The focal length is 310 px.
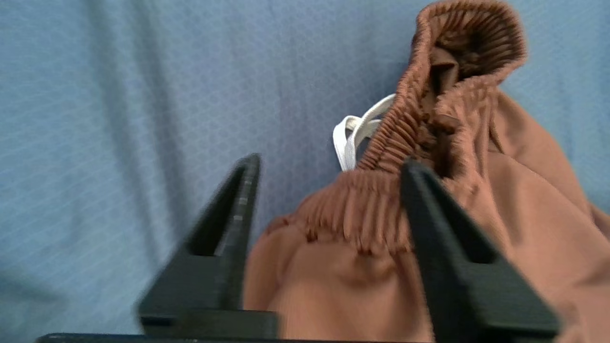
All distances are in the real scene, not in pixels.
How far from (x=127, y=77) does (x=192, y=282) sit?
0.18 m

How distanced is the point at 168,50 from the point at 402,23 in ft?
0.68

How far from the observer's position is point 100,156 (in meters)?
0.19

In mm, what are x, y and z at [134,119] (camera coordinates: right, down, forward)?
(-111, -36, 199)

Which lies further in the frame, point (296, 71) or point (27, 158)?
point (296, 71)

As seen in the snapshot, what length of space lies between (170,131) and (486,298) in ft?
0.65

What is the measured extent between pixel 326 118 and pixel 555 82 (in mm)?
299

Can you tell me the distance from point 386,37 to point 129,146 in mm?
229

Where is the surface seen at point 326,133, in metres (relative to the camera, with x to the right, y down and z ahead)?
(0.016, -0.033, 0.241)

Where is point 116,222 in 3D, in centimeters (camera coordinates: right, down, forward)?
(-11.4, 2.8, 18.5)

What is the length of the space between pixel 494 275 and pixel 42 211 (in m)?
0.22

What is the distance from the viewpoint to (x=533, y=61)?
1.130 ft

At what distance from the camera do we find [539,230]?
227 mm

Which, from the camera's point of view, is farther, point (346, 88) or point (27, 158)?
point (346, 88)

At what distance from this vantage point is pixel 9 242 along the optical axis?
0.544ft

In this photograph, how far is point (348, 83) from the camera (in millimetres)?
255

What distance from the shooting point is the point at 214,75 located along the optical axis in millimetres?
221

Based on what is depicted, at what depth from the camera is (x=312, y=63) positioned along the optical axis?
0.25 metres

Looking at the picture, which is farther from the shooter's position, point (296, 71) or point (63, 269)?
point (296, 71)

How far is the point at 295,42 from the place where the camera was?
244mm

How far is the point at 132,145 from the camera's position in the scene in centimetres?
19.6
